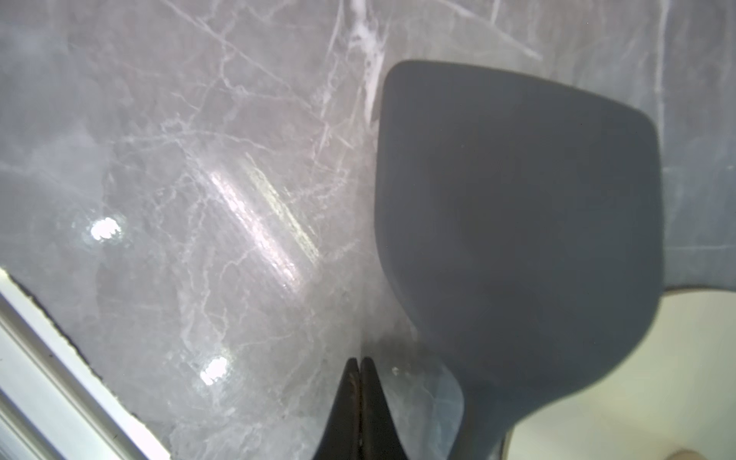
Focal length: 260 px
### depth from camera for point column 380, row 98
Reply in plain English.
Depth: 92 millimetres.

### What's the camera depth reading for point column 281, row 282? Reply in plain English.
The camera is 100 millimetres from point column 281, row 282.

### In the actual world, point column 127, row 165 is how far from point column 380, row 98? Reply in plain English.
Roughly 97 millimetres.

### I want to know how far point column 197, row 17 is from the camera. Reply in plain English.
Roughly 90 millimetres.

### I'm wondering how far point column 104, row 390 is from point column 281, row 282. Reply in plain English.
They're about 88 millimetres apart.

